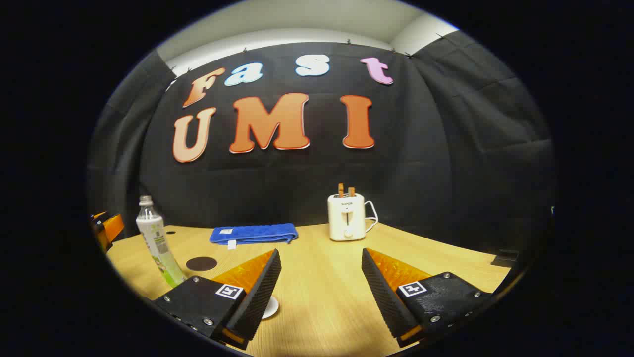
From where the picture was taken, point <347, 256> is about 392mm away.
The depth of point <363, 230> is 504mm.
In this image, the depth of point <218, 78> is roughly 702mm.
